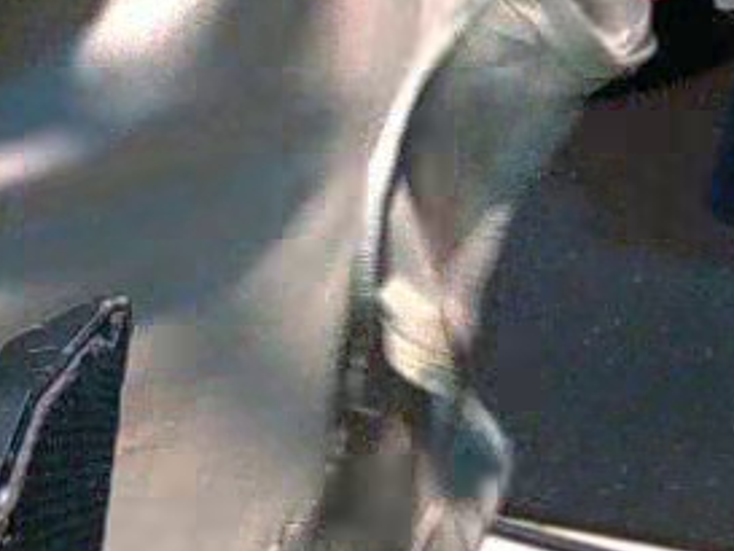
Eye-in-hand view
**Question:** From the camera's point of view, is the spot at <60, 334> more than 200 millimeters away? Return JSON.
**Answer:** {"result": false}

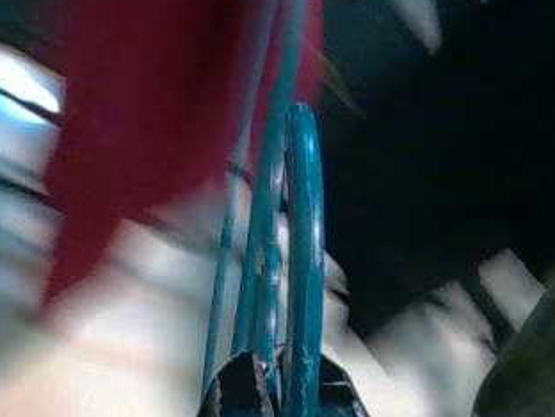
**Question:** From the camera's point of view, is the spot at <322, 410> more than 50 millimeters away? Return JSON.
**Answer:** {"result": true}

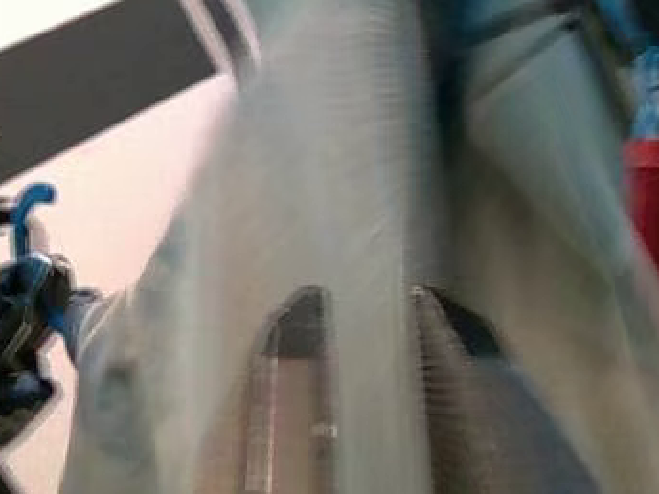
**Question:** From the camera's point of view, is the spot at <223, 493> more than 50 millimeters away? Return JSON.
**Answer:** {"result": true}

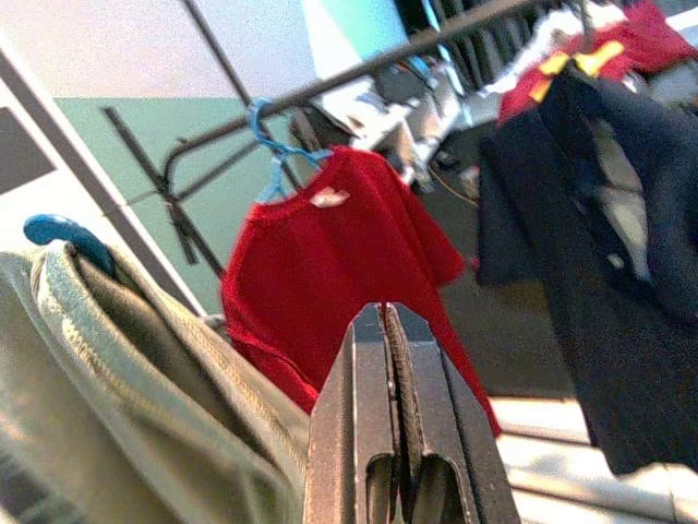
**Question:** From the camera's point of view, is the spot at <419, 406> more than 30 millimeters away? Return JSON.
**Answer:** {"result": true}

